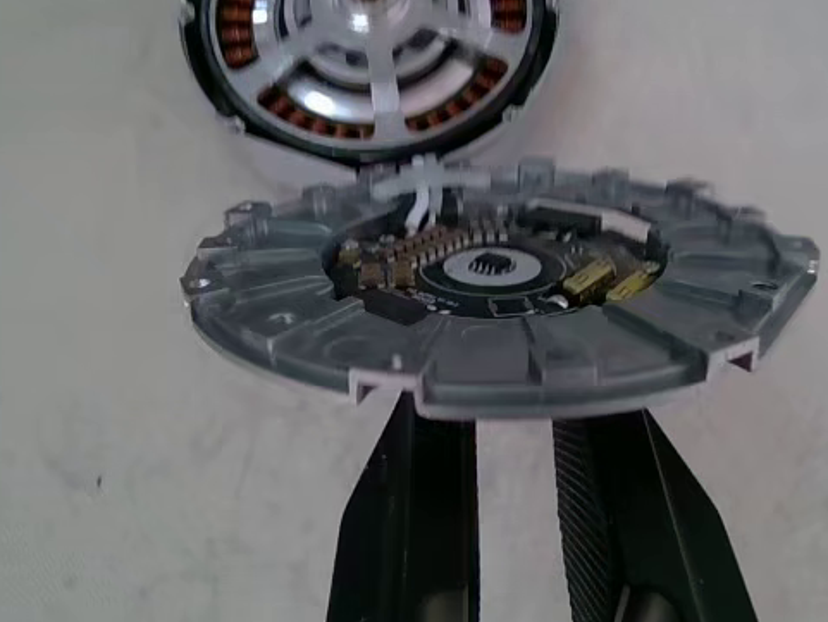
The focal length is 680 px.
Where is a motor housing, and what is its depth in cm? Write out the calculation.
Location: (369, 111)
Edges: (182, 4), (555, 22)
Span in pixels = sqrt((555 - 182)**2 + (22 - 4)**2) = 373 px
Physical span ~ 9.2 cm
Distance = focal length * physical span / span in pixels = 680 * 9.2 / 373 = 16.8 cm
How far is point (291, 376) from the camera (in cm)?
7.3
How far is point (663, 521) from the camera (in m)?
0.066
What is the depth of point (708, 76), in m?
0.197
